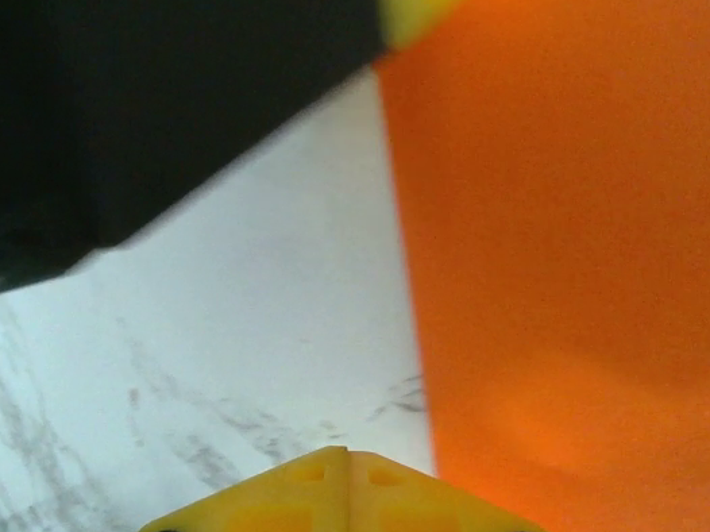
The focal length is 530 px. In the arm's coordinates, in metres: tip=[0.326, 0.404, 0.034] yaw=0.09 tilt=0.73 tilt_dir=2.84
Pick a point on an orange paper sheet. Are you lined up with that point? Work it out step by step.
Orange paper sheet: pixel (583, 123)
Going straight down, the gripper lands at: (403, 442)
Offset right in the picture ≈ 0.030 m
Offset up in the picture ≈ 0.060 m
Picture right, in the arm's axes = (cos(yaw), sin(yaw)) = (cos(0.09), sin(0.09)) = (0.996, 0.090)
Picture up, in the arm's axes = (-sin(yaw), cos(yaw)) = (-0.090, 0.996)
Move = offset right × picture right + offset up × picture up = 0.030 × (0.996, 0.090) + 0.060 × (-0.090, 0.996) = (0.024, 0.062) m
Goal = tip + move = (0.326, 0.404) + (0.024, 0.062) = (0.350, 0.466) m
Distance to move = √(0.024² + 0.062²) = 0.066 m
Lined up (within 0.02 m)? 0.066 ≥ 0.02, so no
